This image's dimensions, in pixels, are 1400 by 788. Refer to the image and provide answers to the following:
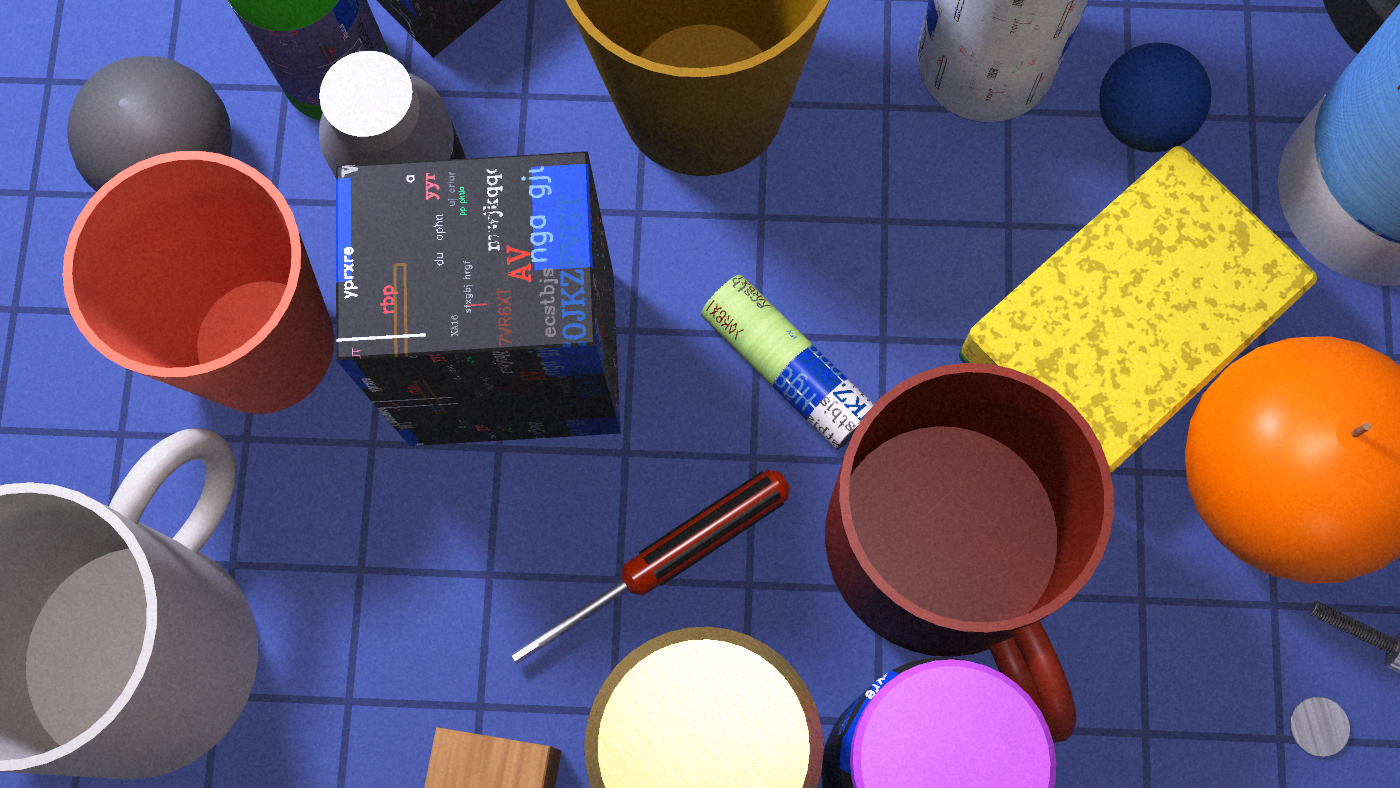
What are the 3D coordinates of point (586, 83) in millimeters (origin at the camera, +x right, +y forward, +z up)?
(-44, 632, 119)

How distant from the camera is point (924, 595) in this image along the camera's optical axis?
577mm

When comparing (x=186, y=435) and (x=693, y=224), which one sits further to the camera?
(x=693, y=224)

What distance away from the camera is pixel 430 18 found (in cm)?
61.0

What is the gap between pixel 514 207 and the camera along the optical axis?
494mm

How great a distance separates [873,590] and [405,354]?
161 mm

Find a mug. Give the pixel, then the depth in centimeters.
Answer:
(102, 620), 57.9 centimeters

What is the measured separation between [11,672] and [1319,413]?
44.2 cm

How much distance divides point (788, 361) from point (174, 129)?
0.23 metres

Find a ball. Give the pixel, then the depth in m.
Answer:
(143,116), 0.571 m

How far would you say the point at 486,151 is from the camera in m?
0.62

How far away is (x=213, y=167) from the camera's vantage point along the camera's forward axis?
52.9 cm

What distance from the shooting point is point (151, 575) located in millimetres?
480

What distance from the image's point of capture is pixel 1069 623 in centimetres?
57.7

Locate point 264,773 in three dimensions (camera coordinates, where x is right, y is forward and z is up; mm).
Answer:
(-151, 569, -131)

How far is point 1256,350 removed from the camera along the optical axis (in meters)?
0.55

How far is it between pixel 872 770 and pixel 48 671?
30.3cm

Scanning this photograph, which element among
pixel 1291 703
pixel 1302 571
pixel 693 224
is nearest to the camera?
pixel 1302 571

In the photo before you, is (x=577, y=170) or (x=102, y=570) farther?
(x=102, y=570)
